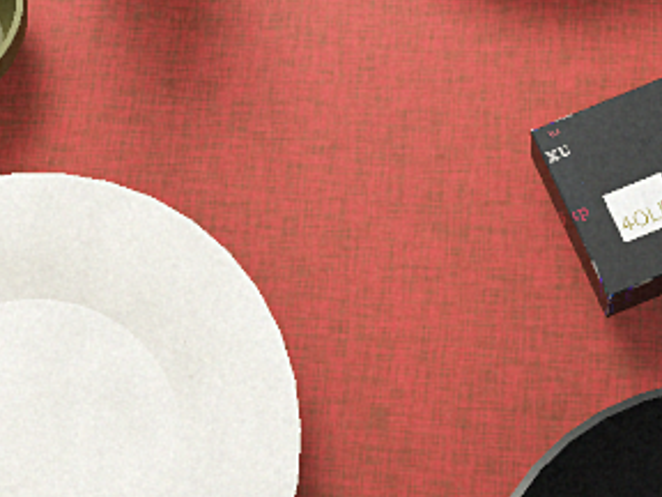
Say how far point column 99, row 203 is from point column 410, row 249.
A: 8.5 inches B: 3.1 inches C: 5.1 inches
=> C
From this vantage point, how far off is point column 474, row 155?
A: 50.7 inches B: 25.2 inches
=> B
camera to point column 607, row 472 distance pls
A: 53.1 inches B: 34.1 inches C: 82.8 inches D: 21.9 inches
=> D
Estimate the distance between the camera and point column 99, row 203.
A: 37.0 inches B: 54.6 inches C: 25.0 inches D: 16.9 inches
=> C
Q: distance between point column 155, row 44 and point column 587, row 493?
A: 10.9 inches B: 17.8 inches
=> A
